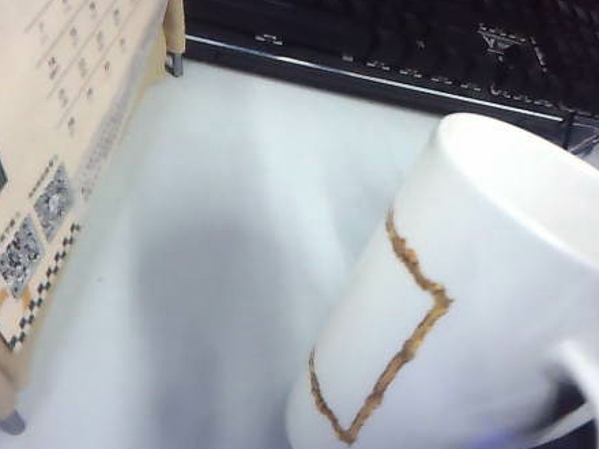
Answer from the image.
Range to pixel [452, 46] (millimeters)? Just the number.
380
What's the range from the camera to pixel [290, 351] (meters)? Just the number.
0.258
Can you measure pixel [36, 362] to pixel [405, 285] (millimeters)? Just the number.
130
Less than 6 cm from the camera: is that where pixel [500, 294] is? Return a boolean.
false
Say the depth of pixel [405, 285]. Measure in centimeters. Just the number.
14.9
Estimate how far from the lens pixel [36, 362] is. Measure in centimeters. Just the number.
20.4
